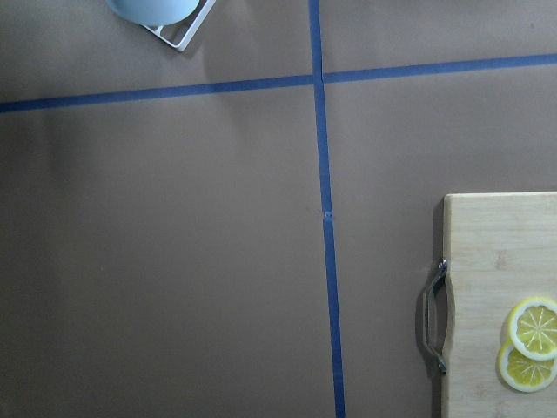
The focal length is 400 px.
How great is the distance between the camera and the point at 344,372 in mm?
426

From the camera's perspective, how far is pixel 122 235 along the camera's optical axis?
42.9 cm

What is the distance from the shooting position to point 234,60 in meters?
0.408

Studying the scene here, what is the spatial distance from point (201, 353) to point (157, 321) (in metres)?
0.057

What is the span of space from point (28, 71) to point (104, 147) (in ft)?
0.369

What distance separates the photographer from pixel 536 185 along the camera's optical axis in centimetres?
39.8

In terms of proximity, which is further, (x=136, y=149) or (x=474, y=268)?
(x=136, y=149)

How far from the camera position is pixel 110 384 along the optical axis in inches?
17.41

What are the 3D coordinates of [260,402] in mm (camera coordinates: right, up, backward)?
(-20, -205, -434)

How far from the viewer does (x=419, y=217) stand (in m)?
0.408

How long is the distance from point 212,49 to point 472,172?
0.287 metres

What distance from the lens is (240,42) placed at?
406 millimetres

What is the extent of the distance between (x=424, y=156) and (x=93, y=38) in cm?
35.7

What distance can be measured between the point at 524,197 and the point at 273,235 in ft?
0.806

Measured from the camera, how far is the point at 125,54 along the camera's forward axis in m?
0.414

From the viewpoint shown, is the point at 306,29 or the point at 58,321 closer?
the point at 306,29

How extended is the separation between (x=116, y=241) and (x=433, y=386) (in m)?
0.366

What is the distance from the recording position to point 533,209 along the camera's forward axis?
38.7cm

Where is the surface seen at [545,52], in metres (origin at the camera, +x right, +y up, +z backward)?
(0.258, 0.153, -0.389)

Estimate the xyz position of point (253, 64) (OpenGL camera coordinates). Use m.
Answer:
(-0.025, 0.147, -0.407)

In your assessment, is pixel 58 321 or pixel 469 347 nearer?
pixel 469 347
